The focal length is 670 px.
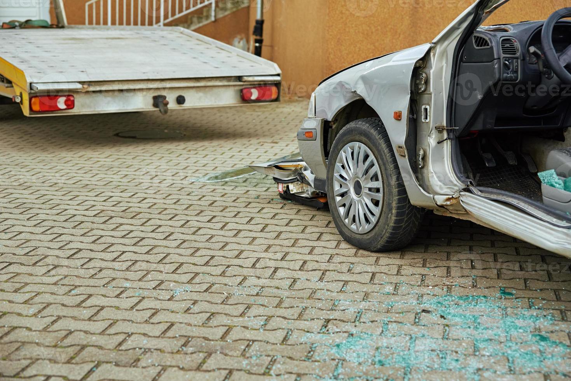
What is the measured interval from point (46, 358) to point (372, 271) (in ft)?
6.57

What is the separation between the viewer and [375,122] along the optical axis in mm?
4375

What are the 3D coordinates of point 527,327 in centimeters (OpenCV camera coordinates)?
(120, 68, 333)

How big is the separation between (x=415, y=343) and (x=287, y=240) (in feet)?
5.82

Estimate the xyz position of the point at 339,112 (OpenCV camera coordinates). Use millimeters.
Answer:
(389, -566, 4855)

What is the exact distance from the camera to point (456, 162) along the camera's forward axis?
3.95 meters

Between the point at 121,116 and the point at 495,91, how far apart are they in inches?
326

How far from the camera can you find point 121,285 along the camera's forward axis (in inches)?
156

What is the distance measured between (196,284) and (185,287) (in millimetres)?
79

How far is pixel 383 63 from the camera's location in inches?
169

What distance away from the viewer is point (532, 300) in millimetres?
3674

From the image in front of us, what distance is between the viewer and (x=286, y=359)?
10.0ft

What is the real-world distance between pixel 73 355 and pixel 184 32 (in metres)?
8.25

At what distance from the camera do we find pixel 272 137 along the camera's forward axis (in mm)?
9266

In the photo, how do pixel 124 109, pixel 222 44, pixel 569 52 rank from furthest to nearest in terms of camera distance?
1. pixel 222 44
2. pixel 124 109
3. pixel 569 52

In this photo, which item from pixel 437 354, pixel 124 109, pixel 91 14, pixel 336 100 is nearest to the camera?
pixel 437 354

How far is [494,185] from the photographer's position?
436cm

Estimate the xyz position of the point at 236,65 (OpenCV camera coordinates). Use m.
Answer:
(-0.65, -1.65, 8.80)

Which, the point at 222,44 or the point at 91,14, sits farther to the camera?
the point at 91,14

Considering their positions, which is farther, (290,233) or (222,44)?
(222,44)

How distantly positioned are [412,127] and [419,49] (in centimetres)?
47

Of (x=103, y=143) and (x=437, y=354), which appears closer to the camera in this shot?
(x=437, y=354)

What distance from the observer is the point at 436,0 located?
31.0 feet
